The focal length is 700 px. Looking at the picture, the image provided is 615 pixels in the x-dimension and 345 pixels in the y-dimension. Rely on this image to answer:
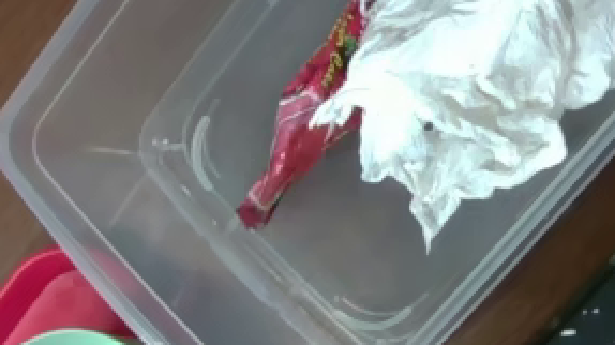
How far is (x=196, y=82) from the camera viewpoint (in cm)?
37.0

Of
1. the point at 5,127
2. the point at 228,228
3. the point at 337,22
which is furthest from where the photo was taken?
the point at 228,228

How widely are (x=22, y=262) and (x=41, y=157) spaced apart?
0.466 ft

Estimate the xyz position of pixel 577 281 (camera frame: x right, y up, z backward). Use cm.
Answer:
(12.2, -5.0, -30.2)

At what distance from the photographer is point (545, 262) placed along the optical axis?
1.008ft

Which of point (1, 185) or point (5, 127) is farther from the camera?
point (1, 185)

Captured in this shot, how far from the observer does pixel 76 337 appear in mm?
340

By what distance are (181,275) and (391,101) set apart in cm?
14.8

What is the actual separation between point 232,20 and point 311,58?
53mm

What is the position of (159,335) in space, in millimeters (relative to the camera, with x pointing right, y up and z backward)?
(-52, -59, -258)

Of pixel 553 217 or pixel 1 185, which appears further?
pixel 1 185

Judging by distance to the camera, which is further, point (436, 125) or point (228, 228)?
point (228, 228)

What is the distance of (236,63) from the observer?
366mm

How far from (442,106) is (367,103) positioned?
3.3cm

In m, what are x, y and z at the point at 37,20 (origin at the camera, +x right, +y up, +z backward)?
(-0.154, 0.088, -0.422)

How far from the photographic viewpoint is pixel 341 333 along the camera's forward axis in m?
0.34

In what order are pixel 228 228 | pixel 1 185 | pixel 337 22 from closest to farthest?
1. pixel 337 22
2. pixel 228 228
3. pixel 1 185

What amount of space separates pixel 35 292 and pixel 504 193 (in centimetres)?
26.1

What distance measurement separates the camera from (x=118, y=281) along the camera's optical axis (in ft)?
0.88

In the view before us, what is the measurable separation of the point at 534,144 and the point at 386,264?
92mm

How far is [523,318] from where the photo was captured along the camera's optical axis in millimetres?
309

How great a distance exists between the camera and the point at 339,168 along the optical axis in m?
0.34

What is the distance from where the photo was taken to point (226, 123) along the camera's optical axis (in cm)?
36.6
